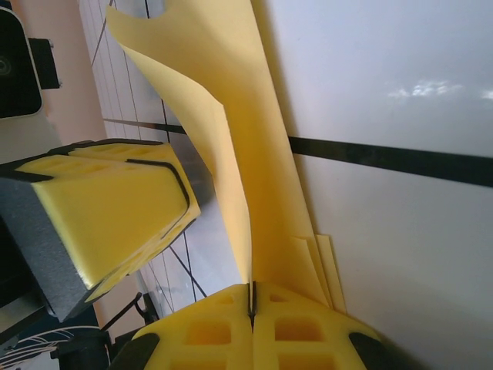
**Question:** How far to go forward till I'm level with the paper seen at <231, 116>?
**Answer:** Still 0.9in.

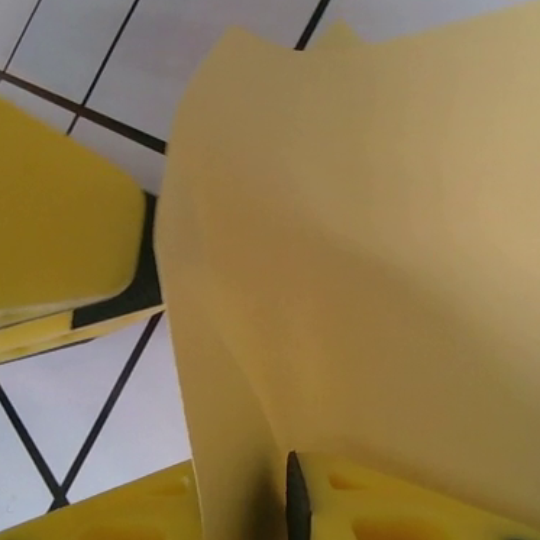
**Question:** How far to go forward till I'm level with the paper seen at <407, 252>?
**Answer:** Still 1.2in.

